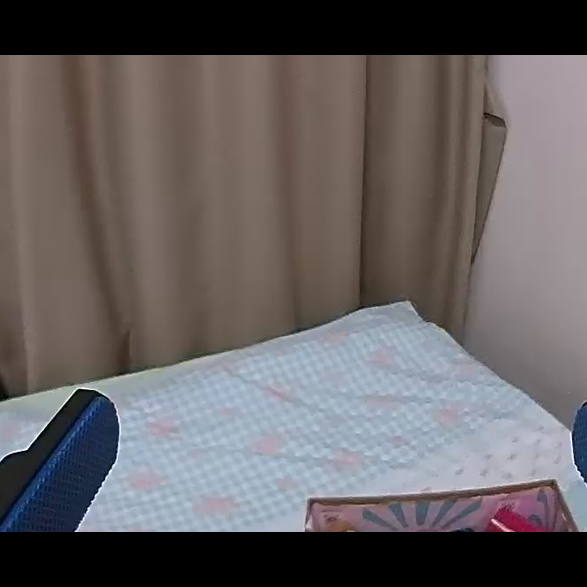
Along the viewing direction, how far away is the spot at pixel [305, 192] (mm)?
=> about 1012 mm
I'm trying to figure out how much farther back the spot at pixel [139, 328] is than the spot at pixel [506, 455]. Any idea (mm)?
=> about 265 mm
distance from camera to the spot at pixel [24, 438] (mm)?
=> about 782 mm
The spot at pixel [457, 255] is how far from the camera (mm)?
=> about 1139 mm
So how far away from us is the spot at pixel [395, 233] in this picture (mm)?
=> about 1155 mm
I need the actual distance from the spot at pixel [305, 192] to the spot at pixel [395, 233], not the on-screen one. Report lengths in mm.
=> about 250 mm
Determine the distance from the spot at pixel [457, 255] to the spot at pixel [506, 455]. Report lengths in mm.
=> about 498 mm
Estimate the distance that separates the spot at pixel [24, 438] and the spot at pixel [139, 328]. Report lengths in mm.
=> about 334 mm
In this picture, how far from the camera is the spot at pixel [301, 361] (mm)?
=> about 944 mm
